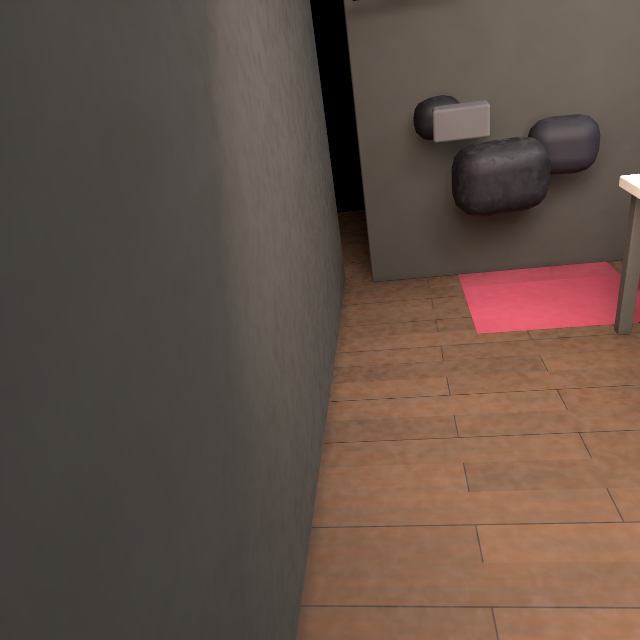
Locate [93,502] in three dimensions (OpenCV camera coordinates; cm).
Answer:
(-25.1, 20.3, 58.5)

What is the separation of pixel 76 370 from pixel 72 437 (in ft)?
0.234

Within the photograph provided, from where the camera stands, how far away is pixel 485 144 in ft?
8.932

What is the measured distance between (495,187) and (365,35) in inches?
42.23

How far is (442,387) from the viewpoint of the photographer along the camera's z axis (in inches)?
93.22

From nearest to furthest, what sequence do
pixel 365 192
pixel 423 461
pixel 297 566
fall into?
pixel 297 566 → pixel 423 461 → pixel 365 192

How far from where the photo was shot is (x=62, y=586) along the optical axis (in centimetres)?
52.4

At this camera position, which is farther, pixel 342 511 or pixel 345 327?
pixel 345 327

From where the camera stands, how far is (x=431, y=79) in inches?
113.52

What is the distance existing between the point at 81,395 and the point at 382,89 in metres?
2.787

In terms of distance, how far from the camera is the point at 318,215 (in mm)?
2508

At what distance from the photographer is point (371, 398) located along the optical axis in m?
2.370

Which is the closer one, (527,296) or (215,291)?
(215,291)

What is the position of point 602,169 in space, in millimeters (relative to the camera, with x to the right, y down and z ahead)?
(1615, -860, 3014)

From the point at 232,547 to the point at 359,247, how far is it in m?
3.303

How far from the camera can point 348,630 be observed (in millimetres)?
1450

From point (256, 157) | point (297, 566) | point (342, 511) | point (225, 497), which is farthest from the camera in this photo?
point (342, 511)

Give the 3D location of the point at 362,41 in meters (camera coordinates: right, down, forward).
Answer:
(0.228, -1.495, 2.830)

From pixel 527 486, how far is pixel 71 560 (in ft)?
5.323

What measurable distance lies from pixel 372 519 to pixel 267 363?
2.482 ft

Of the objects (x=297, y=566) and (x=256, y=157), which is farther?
(x=297, y=566)

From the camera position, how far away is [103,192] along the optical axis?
0.655 metres

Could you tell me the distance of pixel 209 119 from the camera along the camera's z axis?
106.9 centimetres
